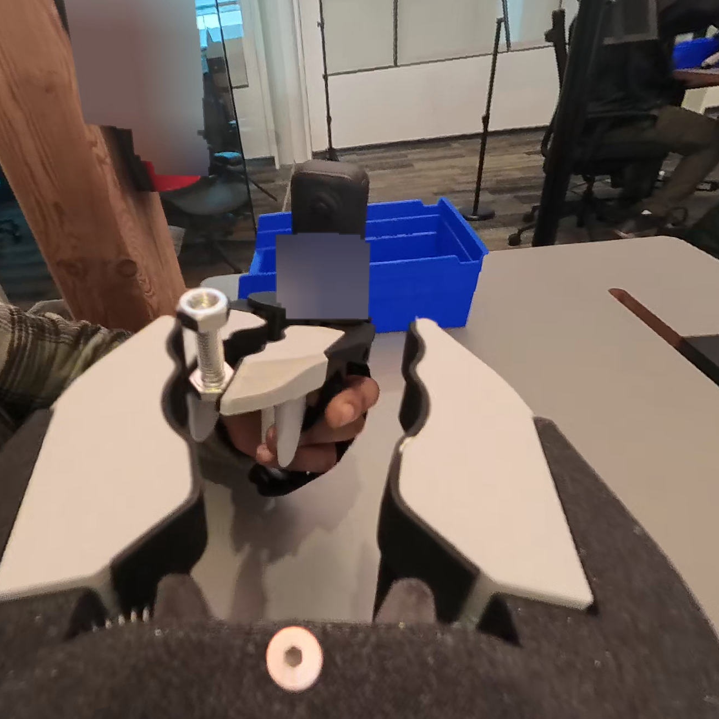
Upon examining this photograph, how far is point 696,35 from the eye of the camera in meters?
2.249

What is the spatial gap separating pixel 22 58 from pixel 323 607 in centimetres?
76.3

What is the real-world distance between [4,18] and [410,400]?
0.777 m

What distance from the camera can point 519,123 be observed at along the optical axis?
4.872 metres

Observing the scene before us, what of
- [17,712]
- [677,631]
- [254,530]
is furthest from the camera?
[254,530]

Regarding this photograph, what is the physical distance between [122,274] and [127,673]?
0.809 meters

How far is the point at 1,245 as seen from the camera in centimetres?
295.3

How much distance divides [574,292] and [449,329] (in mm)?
191

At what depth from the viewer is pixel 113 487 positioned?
0.224ft

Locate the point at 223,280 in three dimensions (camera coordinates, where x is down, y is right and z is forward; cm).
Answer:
(-13.6, -23.6, 72.5)

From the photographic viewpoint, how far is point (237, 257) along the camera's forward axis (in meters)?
2.592

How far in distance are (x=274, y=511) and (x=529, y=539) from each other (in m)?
0.323

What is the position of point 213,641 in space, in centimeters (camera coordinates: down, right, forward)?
(3.2, -1.7, 4.9)

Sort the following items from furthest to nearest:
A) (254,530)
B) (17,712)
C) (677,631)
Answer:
(254,530) > (677,631) > (17,712)

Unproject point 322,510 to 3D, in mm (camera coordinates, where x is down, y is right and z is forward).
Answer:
(123, -33, 365)

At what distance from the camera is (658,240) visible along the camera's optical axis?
76.4 centimetres

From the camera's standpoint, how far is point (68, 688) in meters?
0.043

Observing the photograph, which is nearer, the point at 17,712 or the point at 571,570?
the point at 17,712

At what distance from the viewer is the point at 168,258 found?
0.841m

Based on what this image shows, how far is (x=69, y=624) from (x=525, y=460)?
0.246 ft

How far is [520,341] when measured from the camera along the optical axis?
55.0 cm
